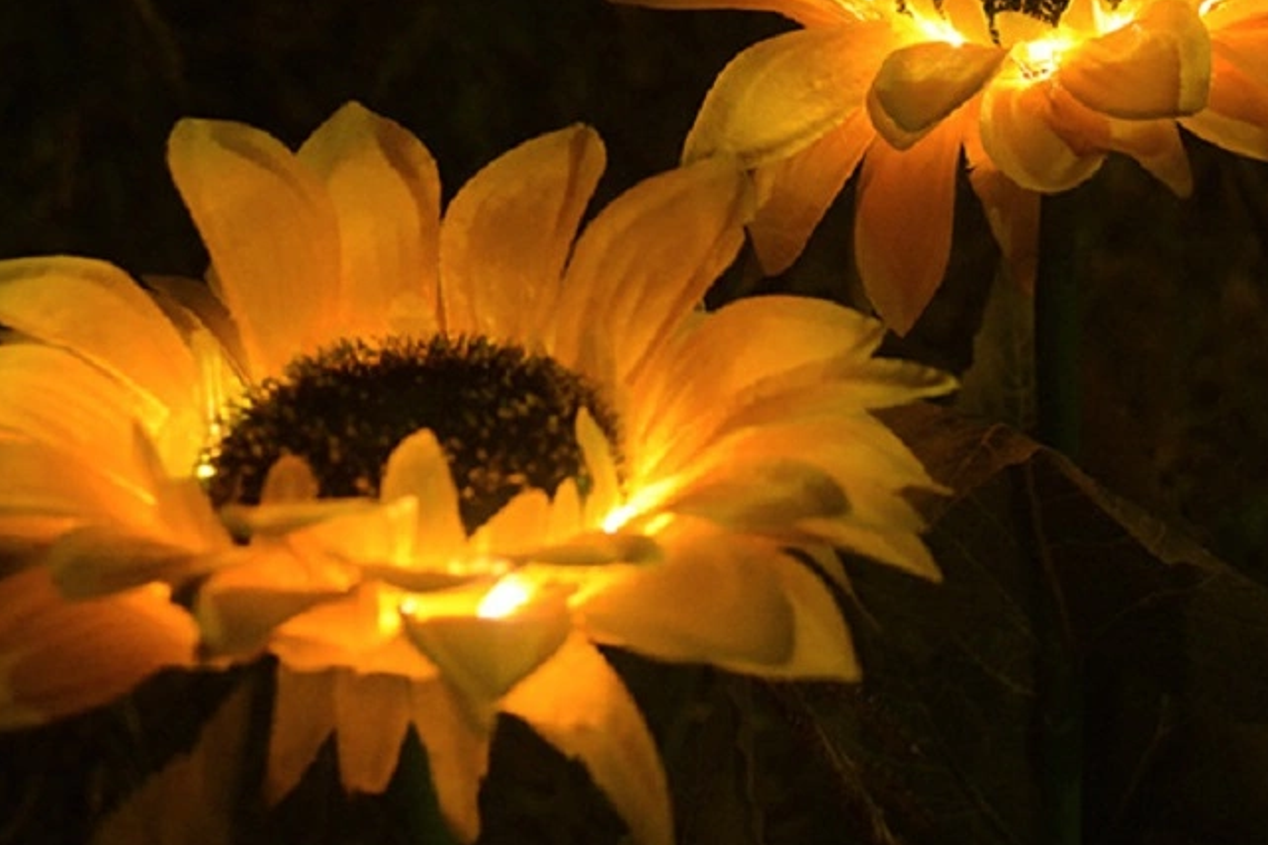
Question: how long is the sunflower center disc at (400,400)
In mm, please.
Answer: about 52 mm

